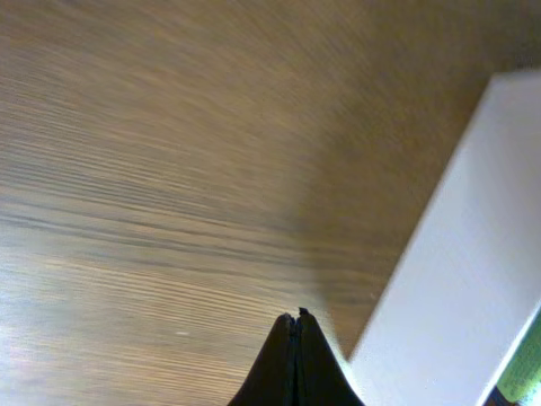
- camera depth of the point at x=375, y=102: 189 mm
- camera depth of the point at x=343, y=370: 226 mm
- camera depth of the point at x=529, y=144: 147 mm
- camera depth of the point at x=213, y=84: 183 mm
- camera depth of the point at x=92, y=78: 180 mm
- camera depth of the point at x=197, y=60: 180 mm
